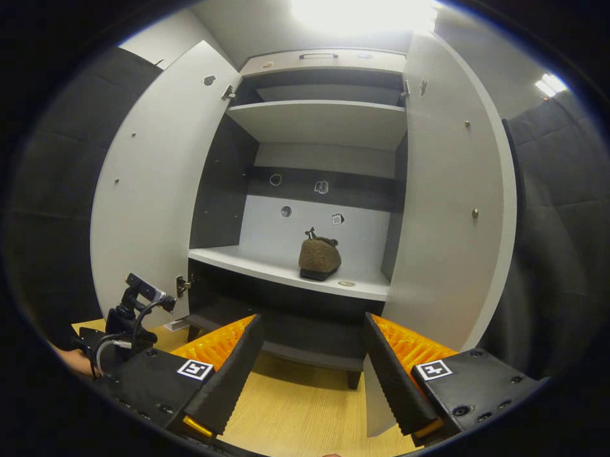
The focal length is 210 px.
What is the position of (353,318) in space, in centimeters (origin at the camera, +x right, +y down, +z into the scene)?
(15.0, 32.2, 57.7)

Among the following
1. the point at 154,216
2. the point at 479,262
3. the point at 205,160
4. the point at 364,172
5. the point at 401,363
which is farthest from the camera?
the point at 364,172

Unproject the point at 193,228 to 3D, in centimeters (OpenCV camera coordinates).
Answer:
(-28.3, -0.3, 46.7)

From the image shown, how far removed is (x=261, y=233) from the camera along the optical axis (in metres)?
0.709

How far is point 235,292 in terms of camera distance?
647mm

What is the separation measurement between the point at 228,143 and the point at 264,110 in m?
0.154

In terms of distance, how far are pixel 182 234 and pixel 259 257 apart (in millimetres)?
231

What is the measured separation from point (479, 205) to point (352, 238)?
20.80 inches

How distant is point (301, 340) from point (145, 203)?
486 mm

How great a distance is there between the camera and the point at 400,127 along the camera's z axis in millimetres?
441

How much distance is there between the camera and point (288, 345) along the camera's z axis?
0.390 meters

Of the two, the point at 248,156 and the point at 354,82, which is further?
the point at 248,156

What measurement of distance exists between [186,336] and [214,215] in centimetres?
42.1

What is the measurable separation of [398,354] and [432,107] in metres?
0.337

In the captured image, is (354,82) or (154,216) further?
(354,82)

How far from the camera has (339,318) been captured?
570 millimetres

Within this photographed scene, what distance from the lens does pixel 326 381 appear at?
1.227ft

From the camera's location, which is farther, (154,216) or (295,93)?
(295,93)

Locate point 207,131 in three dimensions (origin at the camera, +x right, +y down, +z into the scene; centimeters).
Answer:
(-25.4, -28.3, 42.9)

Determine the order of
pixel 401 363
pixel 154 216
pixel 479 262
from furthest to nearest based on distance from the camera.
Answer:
pixel 154 216, pixel 479 262, pixel 401 363

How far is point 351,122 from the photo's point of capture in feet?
1.566

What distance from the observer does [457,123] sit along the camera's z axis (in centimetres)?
14.5

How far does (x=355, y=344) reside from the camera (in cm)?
41.6
